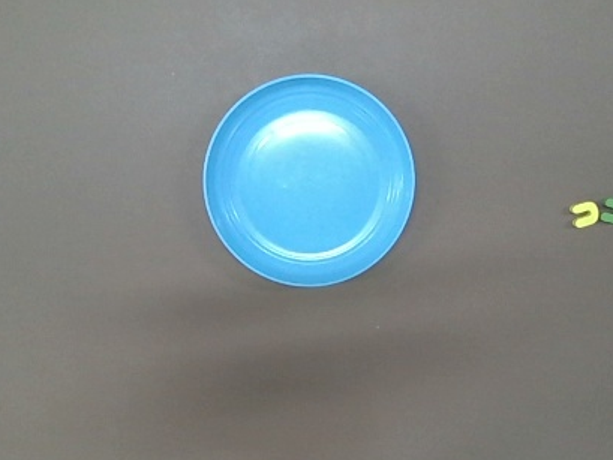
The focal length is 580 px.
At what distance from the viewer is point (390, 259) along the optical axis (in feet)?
1.907

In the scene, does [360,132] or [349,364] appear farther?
[349,364]

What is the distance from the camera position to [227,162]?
555 mm

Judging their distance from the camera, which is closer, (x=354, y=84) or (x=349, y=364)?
(x=354, y=84)

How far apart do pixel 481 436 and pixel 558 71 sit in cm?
37.8

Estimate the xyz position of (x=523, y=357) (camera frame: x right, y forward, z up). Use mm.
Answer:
(226, 598, -133)

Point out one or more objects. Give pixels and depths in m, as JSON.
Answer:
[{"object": "blue plate", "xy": [307, 182], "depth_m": 0.565}]

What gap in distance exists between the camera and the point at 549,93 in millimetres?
562

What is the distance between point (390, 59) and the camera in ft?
1.819

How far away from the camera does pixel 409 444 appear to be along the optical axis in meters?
0.609

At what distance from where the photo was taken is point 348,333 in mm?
591

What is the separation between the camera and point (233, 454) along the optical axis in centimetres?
60.8

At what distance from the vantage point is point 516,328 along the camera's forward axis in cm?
59.4

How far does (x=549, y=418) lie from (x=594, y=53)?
0.371 m

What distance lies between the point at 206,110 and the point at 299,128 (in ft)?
0.295

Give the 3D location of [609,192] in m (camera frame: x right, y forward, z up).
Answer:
(0.298, 0.576, 0.037)

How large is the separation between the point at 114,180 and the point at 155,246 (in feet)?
0.245
